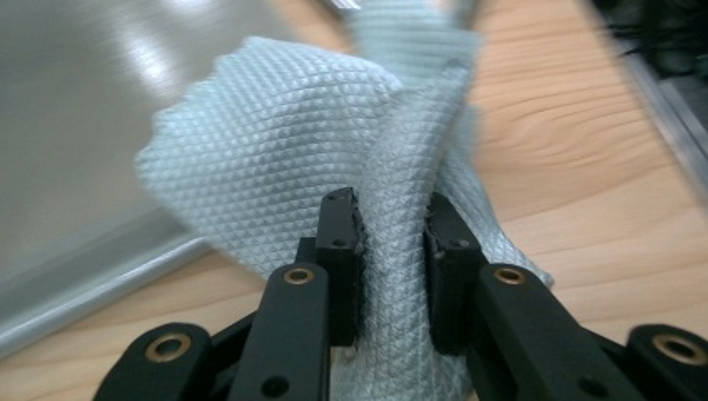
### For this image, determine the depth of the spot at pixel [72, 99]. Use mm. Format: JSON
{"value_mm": 168}

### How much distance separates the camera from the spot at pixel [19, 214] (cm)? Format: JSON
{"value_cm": 13.6}

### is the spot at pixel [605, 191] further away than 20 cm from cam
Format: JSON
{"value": false}

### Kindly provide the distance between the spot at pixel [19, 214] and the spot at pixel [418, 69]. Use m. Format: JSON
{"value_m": 0.154}

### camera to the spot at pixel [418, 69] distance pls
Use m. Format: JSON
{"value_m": 0.101}

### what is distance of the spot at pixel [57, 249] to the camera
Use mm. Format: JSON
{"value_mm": 127}

